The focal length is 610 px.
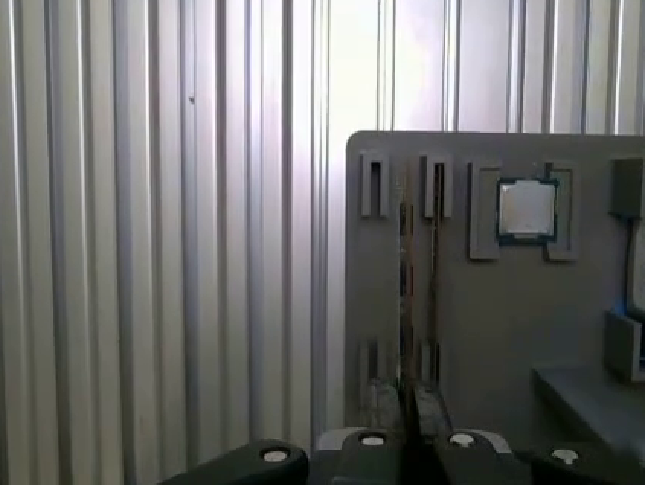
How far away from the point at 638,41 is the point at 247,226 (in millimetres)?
260

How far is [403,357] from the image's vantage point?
1.170 feet

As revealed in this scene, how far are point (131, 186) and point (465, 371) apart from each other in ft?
0.75

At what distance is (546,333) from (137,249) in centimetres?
25.3

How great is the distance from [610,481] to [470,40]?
0.30 meters

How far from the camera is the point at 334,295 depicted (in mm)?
367

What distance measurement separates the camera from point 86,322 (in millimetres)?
377

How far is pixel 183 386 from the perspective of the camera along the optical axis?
37.7 centimetres

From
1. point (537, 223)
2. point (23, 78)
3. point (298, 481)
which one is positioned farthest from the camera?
point (23, 78)

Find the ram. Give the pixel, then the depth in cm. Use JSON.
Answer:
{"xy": [412, 307], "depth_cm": 35.7}

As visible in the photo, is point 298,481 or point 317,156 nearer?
point 298,481

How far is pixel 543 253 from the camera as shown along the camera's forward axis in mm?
352

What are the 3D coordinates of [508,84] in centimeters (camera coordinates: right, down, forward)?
(11.1, -9.4, 35.2)

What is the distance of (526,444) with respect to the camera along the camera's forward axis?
1.196ft

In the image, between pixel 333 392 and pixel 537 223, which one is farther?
pixel 333 392

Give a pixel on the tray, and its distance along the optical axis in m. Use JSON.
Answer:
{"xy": [511, 324], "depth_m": 0.358}

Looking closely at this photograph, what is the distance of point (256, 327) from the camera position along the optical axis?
0.37 meters

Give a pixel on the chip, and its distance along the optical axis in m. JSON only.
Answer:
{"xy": [526, 209], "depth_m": 0.340}

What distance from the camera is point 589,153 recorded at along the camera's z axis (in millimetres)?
347

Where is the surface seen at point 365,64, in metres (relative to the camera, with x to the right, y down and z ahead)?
(0.026, -0.105, 0.355)
